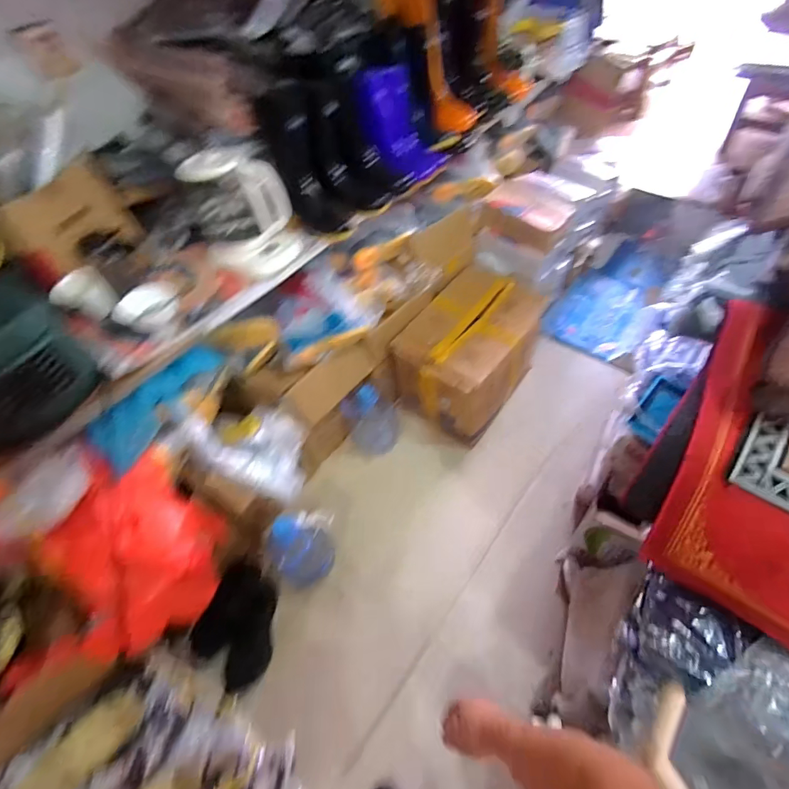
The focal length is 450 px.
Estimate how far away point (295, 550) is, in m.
1.157
